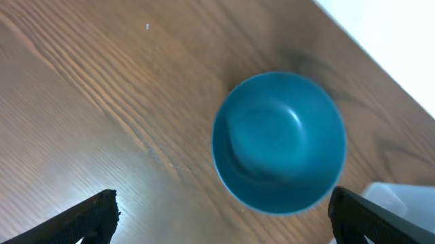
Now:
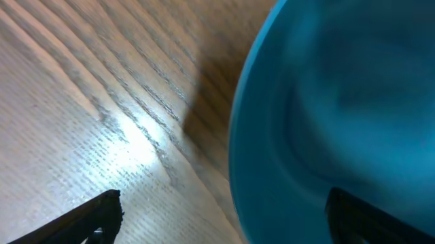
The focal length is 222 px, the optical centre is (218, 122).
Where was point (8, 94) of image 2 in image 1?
[102, 143]
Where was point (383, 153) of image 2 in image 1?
[278, 158]
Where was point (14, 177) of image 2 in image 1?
[96, 188]
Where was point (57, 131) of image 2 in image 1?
[124, 160]
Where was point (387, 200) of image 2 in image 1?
[285, 182]
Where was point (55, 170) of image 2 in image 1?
[119, 181]
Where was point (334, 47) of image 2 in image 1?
[247, 115]
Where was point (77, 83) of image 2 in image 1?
[137, 136]
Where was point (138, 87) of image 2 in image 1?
[166, 136]
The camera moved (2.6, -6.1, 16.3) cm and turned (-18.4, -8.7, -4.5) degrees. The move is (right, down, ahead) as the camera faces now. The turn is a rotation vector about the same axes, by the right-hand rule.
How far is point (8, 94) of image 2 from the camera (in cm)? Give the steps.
Match in image 1: (102, 143)
Lens distortion: small
Without the rotation = (102, 143) rotated by (18.4, 8.7, 4.5) degrees = (141, 64)
Disparity in x = 141 - 8 = 133 px
Pixels from centre = 141 - 218 = -77 px
Depth = (focal length * move right - pixels from centre * move ahead) / disparity = (222 * 2.6 - (-77) * 16.3) / 133 = (577.2 - (-1255.1)) / 133 = 1832.3 / 133 = 13.8 cm
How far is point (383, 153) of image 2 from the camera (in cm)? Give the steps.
Match in image 1: (278, 158)
Lens distortion: small
Without the rotation = (278, 158) rotated by (18.4, 8.7, 4.5) degrees = (316, 92)
Disparity in x = 316 - 383 = -67 px
Pixels from centre = 316 - 218 = 98 px
Depth = (focal length * move right - pixels from centre * move ahead) / disparity = (222 * 2.6 - 98 * 16.3) / (-67) = (577.2 - 1597.4) / (-67) = -1020.2 / (-67) = 15.2 cm
